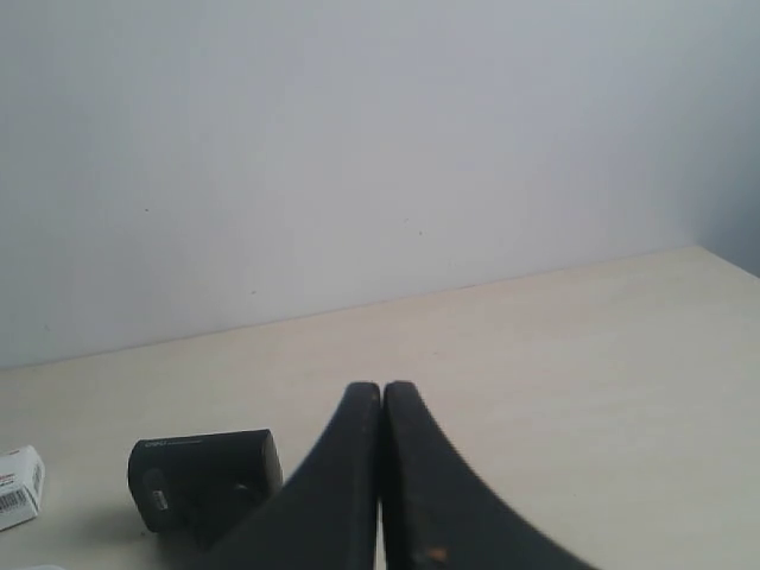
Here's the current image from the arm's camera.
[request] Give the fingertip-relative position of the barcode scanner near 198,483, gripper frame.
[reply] Left: 11.8 centimetres / down: 20.1 centimetres / forward: 21.5 centimetres
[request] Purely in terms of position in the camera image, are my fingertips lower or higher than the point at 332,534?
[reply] Higher
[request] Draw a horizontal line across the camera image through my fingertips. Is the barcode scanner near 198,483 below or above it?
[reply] Below
